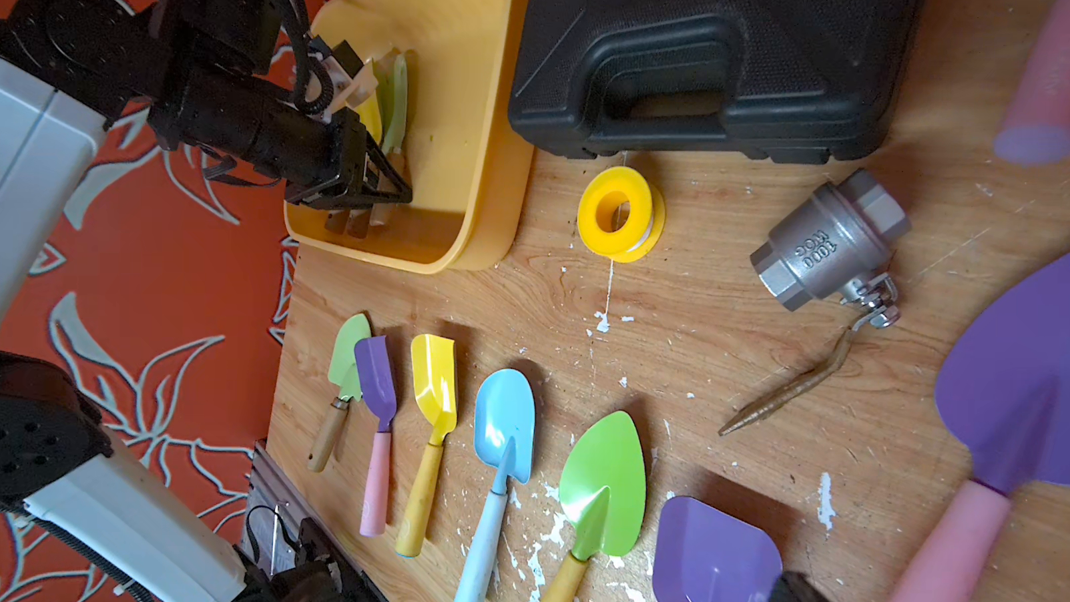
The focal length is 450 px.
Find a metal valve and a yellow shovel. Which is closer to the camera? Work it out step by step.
Metal valve: at (824, 254), depth ~ 21.8 cm
Yellow shovel: at (432, 348), depth ~ 44.0 cm
Compare the depths: 21.8 < 44.0
Closer to the camera: metal valve
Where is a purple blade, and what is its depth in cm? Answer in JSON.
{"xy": [717, 565], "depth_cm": 27.3}
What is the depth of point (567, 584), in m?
0.333
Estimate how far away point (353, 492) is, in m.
0.561
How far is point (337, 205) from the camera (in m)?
0.466
